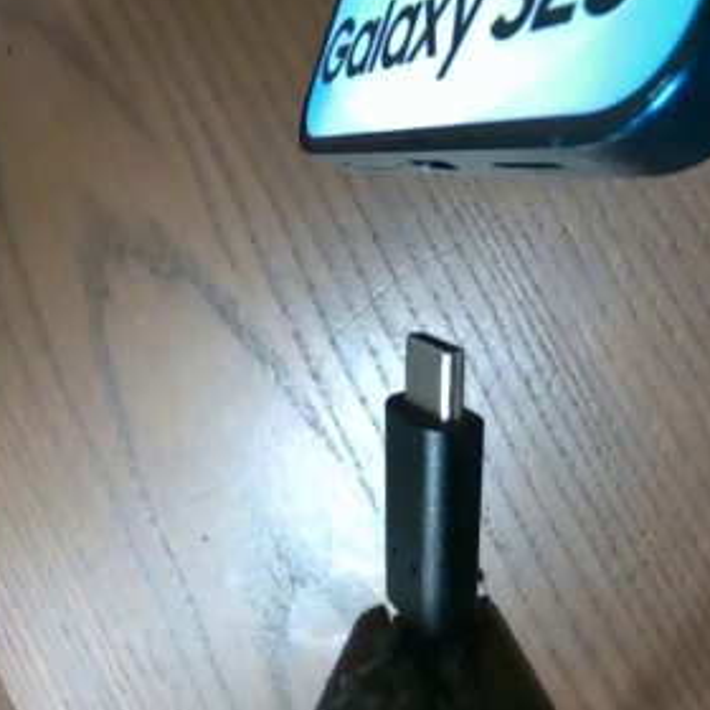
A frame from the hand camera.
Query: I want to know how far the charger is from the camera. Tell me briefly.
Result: The charger is at a depth of 0.086 m.
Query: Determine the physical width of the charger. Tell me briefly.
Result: The width of the charger is 0.010 m.
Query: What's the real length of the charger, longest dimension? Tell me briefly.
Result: The longest measurement of the charger is around 0.031 m.
